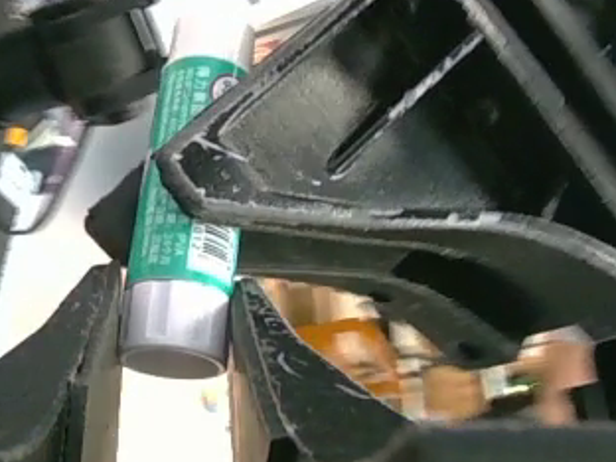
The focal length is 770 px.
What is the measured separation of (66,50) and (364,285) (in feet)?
1.130

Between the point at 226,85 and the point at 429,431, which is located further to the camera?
the point at 226,85

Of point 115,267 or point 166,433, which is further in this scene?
point 166,433

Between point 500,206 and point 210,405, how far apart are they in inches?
25.47

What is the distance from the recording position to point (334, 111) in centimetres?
15.4

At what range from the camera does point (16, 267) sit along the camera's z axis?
53.6 centimetres

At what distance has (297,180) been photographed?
0.473 feet

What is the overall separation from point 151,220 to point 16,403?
60 mm

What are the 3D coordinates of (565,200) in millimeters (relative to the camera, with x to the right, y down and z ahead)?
(56, -7, 179)

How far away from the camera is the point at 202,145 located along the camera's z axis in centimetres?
13.1

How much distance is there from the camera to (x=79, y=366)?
3.56 inches

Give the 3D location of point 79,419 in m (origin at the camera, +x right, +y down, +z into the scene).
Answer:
(-0.023, 0.019, 0.076)

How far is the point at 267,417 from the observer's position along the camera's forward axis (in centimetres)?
7.8

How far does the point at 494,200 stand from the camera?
0.581ft

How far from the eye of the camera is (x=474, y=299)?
0.199m

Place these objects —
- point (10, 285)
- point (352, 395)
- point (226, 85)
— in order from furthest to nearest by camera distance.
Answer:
point (10, 285), point (226, 85), point (352, 395)

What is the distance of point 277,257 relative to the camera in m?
0.164

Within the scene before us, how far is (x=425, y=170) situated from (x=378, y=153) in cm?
1.3

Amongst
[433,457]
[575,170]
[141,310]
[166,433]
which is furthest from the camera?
[166,433]

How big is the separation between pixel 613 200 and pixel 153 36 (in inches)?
14.03

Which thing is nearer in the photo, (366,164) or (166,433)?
(366,164)

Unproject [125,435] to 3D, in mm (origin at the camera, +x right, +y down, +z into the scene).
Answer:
(-145, 163, 608)

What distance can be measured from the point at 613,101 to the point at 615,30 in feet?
0.177
